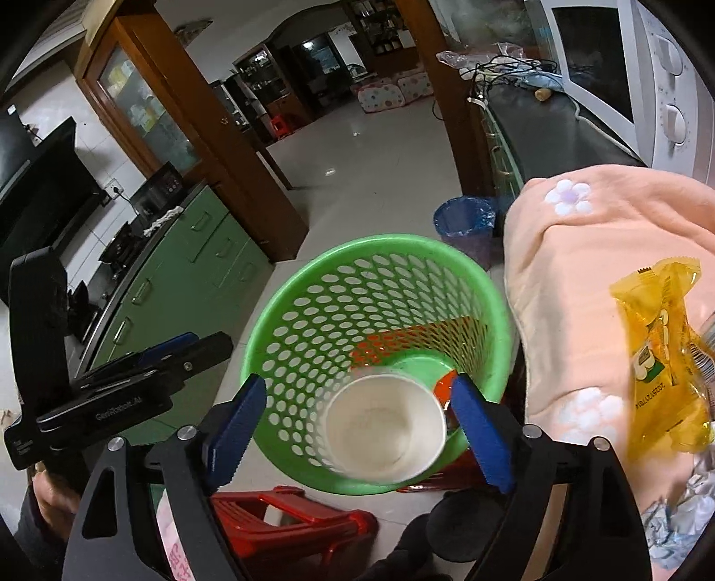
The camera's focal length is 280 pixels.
- camera to the spot at pixel (139,167) distance pls
Reply in plain English.
- I'd estimate 1195 mm.
- From where this photo was taken, how far away is the spot at pixel (220,354)? Reply in plain English.
- I'd estimate 157 mm.
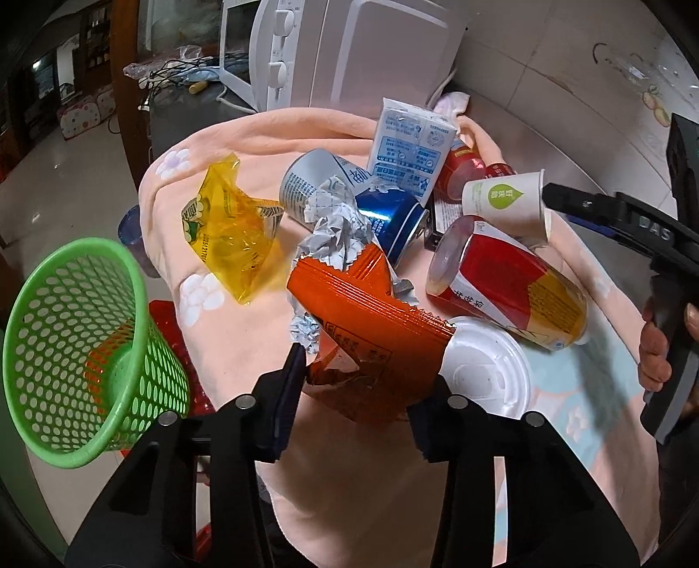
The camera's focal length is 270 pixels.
- camera to the spot at pixel (340,202) distance pls
Reply in plain English.
- I'd estimate 154 mm.
- From where this photo was taken, how far away is the spot at pixel (258,178)? Reply in plain English.
- I'd estimate 259 mm.
